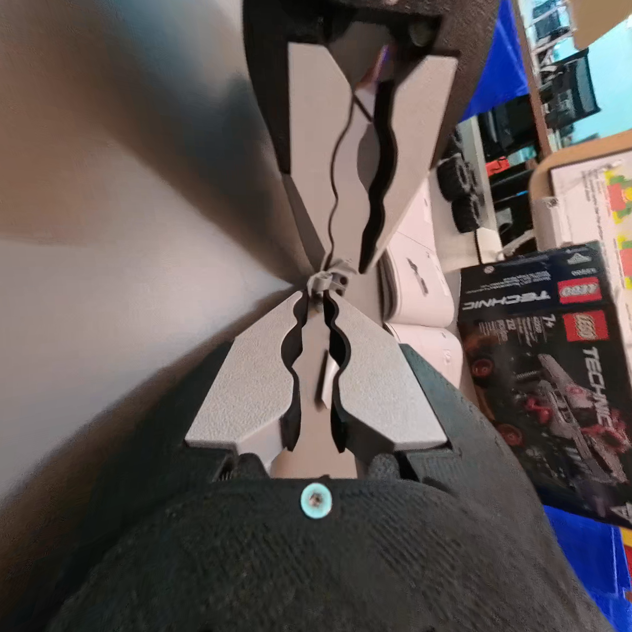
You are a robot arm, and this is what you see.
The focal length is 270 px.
what is distance of the surface at 283,127 to the camera
=> about 4.1 inches
How far does the camera sit from the surface at 138,263?
=> about 4.5 inches
depth from camera for the surface at 316,113
=> about 4.1 inches
How far is it from the surface at 424,119 over to the surface at 67,3?
=> about 6.1 inches
Which is farther from the spot the photo was taken from, the surface at 424,119 or the surface at 542,460?
=> the surface at 542,460
What's the depth of the surface at 128,140 in this frame?
=> about 4.6 inches
How far is the surface at 67,3 from me, looking through this camera?
=> about 4.3 inches
